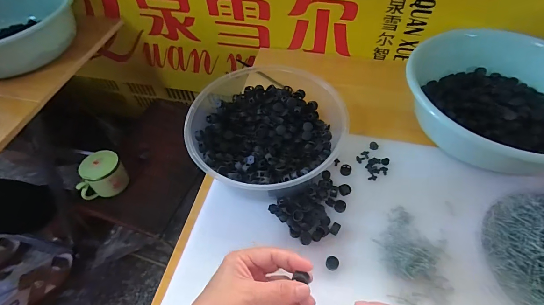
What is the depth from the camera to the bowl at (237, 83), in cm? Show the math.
Edges: (183, 130), (348, 130)
Physical size across the view ~ 27.1 cm
Size in the image = 348 - 183 = 165 px
Focal length ~ 290 px
Depth = focal length * physical size / size in the image = 290 * 27.1 / 165 = 47.6 cm
